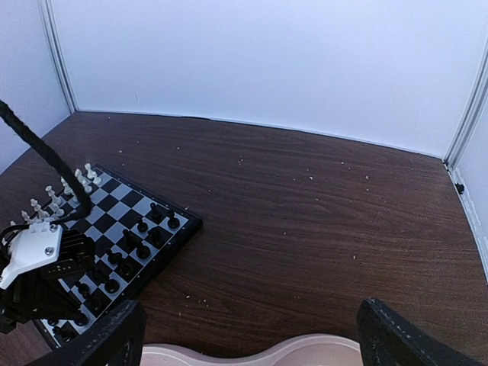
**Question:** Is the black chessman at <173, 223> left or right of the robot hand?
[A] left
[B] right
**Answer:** A

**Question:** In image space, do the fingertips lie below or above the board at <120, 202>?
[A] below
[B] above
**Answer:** A

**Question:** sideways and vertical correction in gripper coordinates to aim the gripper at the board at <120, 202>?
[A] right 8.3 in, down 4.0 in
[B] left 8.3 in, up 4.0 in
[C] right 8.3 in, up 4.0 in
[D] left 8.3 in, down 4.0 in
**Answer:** D

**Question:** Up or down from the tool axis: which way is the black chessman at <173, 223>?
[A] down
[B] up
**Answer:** A

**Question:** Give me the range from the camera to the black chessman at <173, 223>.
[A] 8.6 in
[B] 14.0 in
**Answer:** B

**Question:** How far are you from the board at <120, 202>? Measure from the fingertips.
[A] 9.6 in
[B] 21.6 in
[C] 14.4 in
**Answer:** C

